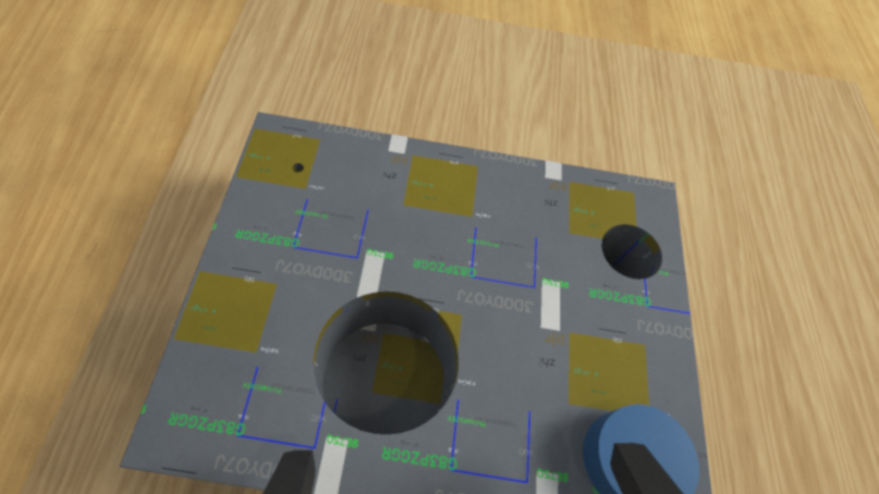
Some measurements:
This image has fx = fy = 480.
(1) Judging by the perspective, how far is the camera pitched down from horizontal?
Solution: 61°
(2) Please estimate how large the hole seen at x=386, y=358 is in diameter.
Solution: 5.4 cm
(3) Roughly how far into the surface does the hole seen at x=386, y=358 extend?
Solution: 4.0 cm
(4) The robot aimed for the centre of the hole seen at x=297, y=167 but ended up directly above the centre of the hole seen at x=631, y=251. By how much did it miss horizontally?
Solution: 15.1 cm
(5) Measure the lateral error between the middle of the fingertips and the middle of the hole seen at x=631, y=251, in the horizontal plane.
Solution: 11.9 cm
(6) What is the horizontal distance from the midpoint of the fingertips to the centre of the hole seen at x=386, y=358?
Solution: 4.2 cm
